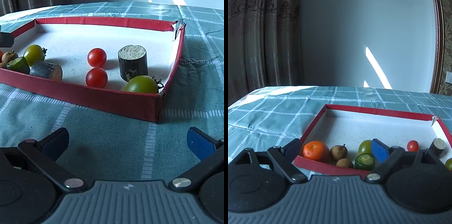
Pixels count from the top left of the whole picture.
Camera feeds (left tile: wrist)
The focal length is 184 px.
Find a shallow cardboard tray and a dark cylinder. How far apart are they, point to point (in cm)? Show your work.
Shallow cardboard tray: at (91, 97), depth ≈ 17.1 cm
Dark cylinder: at (132, 63), depth ≈ 20.1 cm
Offset across the image ≈ 5.4 cm
Depth offset = 20.1 - 17.1 = 3.0 cm
Distance = √(offset across the image² + depth offset²) = √(5.4² + 3.0²) = 6.2 cm
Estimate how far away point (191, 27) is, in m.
0.366
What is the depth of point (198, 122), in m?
0.168
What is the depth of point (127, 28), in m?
0.315
